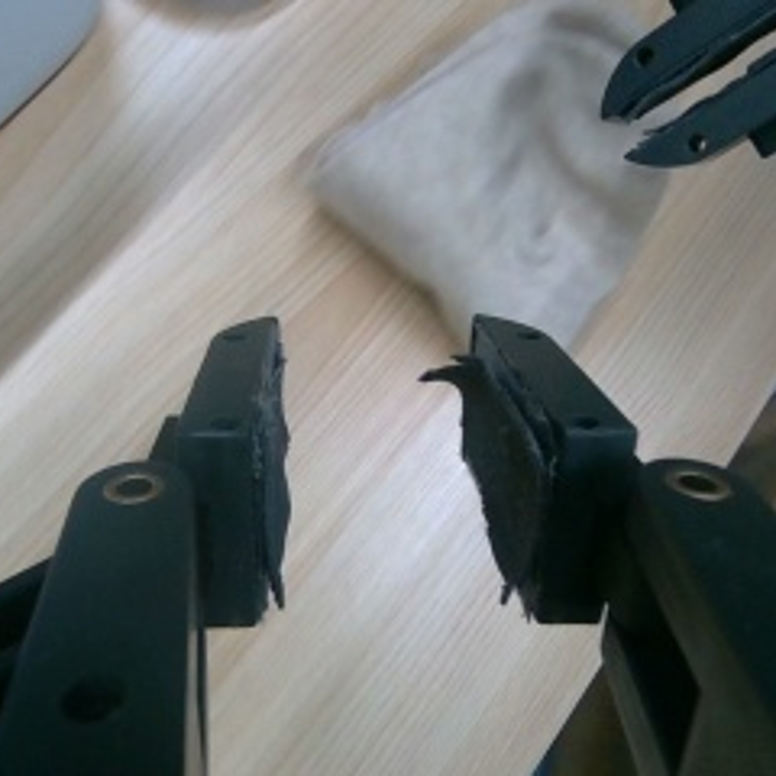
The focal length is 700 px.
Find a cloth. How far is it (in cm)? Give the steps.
Location: (476, 179)
Endpoints: (438, 70), (628, 259)
Size in pixels = √((628 - 438)² + (259 - 70)²) = 268 px
Actual size ≈ 8.3 cm
Depth = focal length · actual size / size in pixels = 700 · 8.3 / 268 = 21.7 cm
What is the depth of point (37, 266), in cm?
18.3
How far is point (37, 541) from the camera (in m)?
0.172
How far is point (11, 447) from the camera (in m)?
0.174
